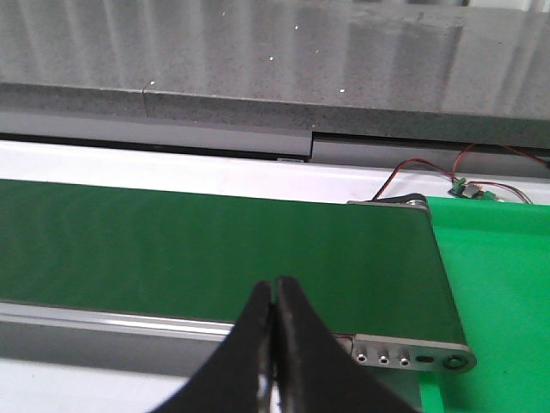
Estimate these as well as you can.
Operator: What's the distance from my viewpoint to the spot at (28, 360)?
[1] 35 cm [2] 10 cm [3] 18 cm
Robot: 1
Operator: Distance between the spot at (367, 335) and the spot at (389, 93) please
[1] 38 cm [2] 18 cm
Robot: 1
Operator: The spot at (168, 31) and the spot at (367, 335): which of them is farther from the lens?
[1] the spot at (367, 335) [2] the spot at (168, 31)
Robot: 2
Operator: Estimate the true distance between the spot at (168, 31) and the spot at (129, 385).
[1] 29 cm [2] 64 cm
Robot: 2
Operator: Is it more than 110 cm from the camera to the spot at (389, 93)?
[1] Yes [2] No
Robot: 2
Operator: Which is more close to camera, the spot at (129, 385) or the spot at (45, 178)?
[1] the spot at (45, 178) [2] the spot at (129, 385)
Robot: 2
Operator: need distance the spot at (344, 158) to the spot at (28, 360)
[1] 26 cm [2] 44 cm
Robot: 2
